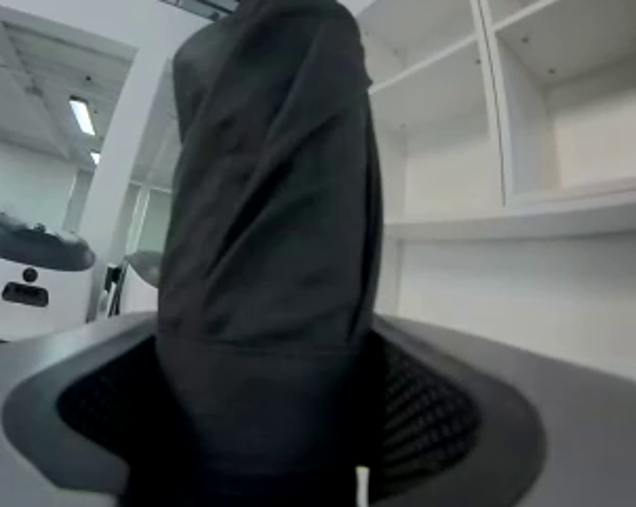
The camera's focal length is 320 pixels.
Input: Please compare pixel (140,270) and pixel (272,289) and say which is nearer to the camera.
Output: pixel (272,289)
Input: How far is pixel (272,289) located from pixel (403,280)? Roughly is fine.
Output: about 0.84 metres
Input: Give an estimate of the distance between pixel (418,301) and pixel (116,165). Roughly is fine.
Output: about 1.80 metres
